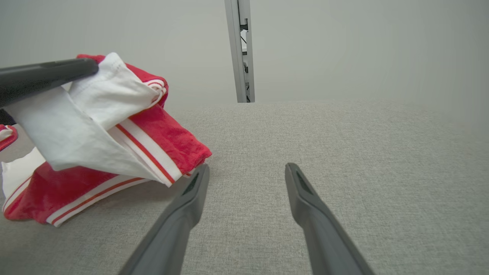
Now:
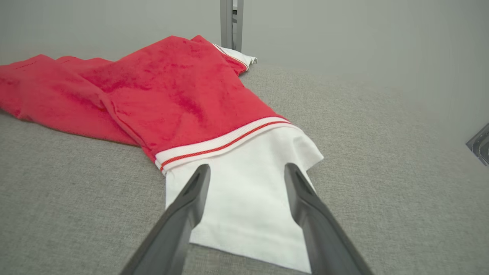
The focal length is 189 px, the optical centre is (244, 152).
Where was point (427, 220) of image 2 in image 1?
out of view
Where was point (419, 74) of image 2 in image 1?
[430, 83]
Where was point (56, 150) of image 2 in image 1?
[127, 216]
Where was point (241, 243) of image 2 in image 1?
out of view
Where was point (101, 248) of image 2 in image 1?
out of view
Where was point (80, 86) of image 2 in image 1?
hidden
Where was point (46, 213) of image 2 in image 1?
out of view
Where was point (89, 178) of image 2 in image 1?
hidden
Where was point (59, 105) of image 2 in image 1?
hidden
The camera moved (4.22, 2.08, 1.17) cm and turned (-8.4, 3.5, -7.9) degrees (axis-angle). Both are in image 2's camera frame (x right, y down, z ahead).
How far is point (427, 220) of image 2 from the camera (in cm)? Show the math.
Match in image 1: out of view, so can't triangulate
Depth by eye ≈ 15.3 cm
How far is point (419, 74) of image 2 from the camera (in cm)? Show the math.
Match in image 1: (430, 83)
Lens distortion: too large to triangulate
Depth by eye ≈ 58.1 cm
